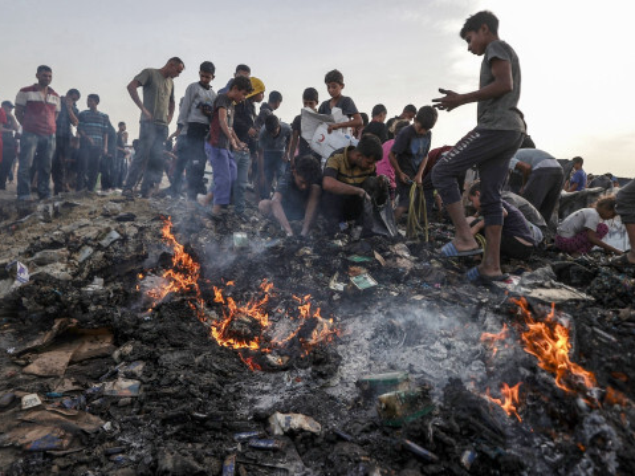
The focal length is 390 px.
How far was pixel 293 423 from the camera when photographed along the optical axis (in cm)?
245

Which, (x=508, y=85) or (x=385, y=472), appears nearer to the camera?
(x=385, y=472)

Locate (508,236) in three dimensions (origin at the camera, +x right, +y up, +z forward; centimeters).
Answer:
(242, 2, 486)

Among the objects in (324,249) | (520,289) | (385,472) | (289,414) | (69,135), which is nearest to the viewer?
(385,472)

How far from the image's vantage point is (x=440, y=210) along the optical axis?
7.43m

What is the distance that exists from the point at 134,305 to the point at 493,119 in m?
4.09

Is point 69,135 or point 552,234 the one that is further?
point 69,135

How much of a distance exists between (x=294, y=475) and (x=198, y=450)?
581mm

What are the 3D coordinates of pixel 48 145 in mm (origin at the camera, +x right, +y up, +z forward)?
(-5498, 1897, 7950)

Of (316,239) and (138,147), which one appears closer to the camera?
(316,239)

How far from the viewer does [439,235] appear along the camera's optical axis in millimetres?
6114

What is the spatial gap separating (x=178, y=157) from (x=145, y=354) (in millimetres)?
4734

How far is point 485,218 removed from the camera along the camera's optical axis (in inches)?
156

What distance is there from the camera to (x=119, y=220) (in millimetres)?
6364

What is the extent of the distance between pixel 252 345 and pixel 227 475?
1.54 meters

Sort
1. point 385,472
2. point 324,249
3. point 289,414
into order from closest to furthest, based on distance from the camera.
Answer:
point 385,472
point 289,414
point 324,249

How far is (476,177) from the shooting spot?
940 cm

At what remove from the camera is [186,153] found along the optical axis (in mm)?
6970

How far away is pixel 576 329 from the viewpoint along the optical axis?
2.71 metres

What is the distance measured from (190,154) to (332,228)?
302 cm

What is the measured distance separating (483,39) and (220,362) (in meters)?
3.78

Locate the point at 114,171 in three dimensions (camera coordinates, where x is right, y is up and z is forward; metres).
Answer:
(-5.86, 1.92, 11.22)

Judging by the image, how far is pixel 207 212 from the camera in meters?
6.57
